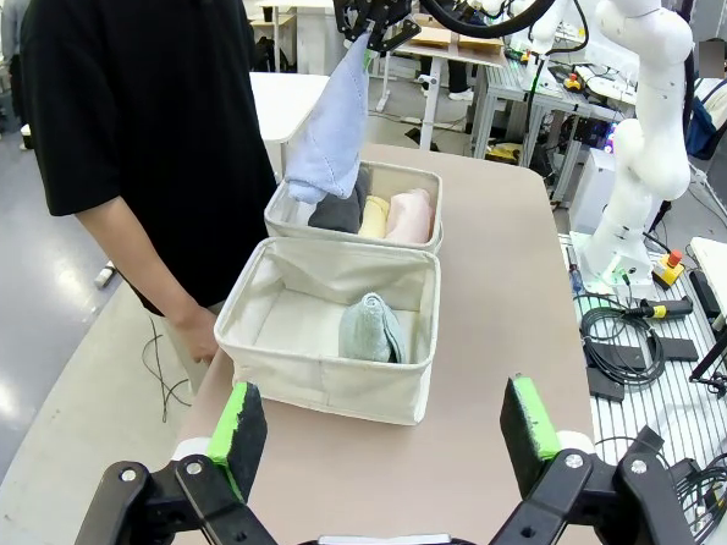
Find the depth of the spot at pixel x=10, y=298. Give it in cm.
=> It's 180.1 cm away.
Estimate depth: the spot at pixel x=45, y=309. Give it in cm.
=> It's 177.9 cm away.
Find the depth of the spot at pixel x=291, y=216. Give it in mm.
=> The camera is 799 mm from the spot at pixel x=291, y=216.
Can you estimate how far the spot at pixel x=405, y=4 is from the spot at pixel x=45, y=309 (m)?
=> It comes to 2.131 m.
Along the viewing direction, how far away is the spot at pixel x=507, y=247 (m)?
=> Around 0.883 m.
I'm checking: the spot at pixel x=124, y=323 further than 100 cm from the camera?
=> Yes.
